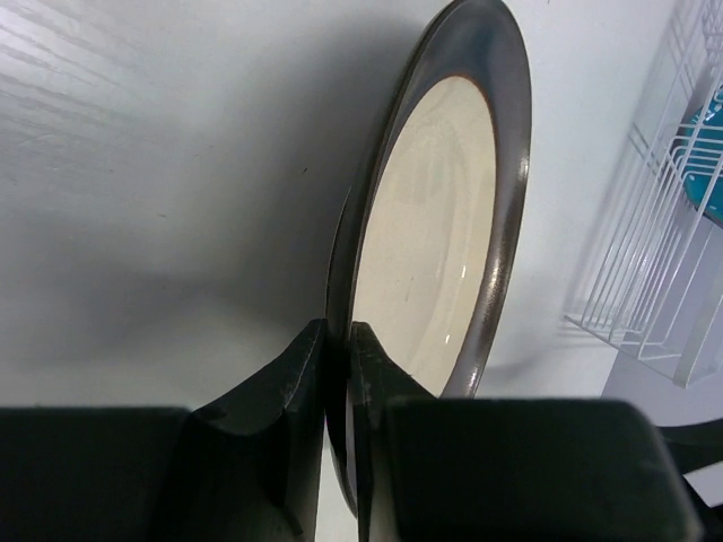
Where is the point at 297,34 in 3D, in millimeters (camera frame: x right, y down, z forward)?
(-22, -91, 163)

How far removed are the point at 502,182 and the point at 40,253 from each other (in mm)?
234

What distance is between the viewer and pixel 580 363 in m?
0.54

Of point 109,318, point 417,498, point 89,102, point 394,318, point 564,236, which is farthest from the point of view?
point 564,236

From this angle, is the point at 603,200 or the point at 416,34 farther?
the point at 603,200

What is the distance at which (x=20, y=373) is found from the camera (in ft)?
0.45

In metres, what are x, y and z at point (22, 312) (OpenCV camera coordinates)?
(-0.101, 0.010, 0.131)

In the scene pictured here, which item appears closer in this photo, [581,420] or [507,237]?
[581,420]

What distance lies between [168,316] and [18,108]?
79 mm

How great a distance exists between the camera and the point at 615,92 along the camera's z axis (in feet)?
1.23

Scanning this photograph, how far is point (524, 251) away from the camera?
34.7cm

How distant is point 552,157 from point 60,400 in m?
0.34

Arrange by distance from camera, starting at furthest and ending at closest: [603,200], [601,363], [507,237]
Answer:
[601,363] > [603,200] > [507,237]

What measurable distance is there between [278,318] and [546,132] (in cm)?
23.9

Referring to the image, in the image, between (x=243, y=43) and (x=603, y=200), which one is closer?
(x=243, y=43)

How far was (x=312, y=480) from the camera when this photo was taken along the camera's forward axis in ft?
0.36

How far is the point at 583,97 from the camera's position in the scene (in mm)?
336

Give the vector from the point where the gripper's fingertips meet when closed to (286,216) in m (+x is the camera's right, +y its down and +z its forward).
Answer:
(-0.024, -0.043, 0.036)

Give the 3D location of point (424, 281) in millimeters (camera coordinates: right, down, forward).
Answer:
(37, 2, 244)

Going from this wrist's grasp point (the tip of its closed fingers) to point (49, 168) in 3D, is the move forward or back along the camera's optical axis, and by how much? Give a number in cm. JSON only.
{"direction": "back", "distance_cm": 2.5}

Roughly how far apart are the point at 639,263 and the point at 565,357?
0.640 feet

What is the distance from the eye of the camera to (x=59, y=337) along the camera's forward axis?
0.14 m

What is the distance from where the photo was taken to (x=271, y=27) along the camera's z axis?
0.16 metres

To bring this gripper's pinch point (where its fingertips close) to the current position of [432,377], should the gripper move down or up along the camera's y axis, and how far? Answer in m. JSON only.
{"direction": "down", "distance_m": 0.042}

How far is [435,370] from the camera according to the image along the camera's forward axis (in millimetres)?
266

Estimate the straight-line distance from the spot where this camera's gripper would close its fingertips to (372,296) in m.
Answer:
0.06

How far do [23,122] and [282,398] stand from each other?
4.18 inches
